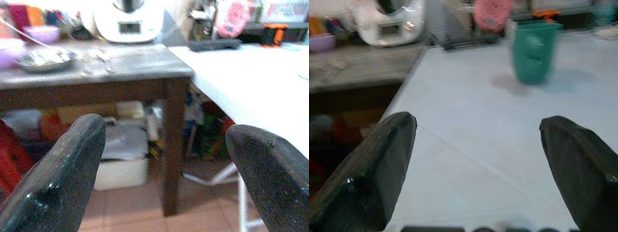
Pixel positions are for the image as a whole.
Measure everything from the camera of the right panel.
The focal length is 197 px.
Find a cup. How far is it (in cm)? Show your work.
Position in the image: (533, 51)
Endpoints: (511, 45), (552, 57)
Size in the image = √((552 - 511)² + (57 - 45)²) = 43 px
Actual size ≈ 7.0 cm
Depth = focal length · actual size / size in the image = 197 · 7.0 / 43 = 32.1 cm
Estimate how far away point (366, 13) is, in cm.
86.3
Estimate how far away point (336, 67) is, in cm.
64.5
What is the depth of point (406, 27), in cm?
82.6
